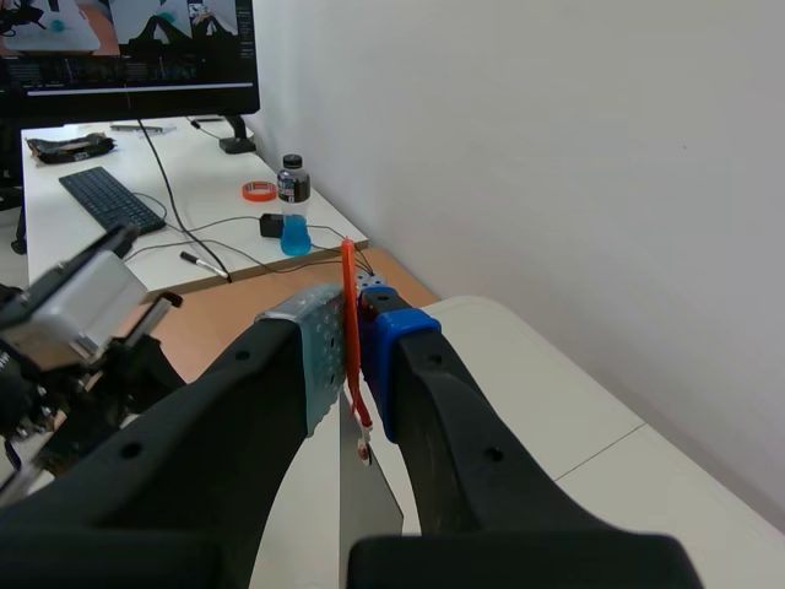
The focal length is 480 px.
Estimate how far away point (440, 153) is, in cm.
89.0
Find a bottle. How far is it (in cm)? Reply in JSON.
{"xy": [292, 178], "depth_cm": 96.9}
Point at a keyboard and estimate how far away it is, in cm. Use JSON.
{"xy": [113, 205], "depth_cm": 114.6}
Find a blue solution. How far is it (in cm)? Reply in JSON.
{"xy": [296, 239], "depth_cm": 106.9}
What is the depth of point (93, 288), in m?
0.202
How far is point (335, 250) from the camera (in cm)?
110.9
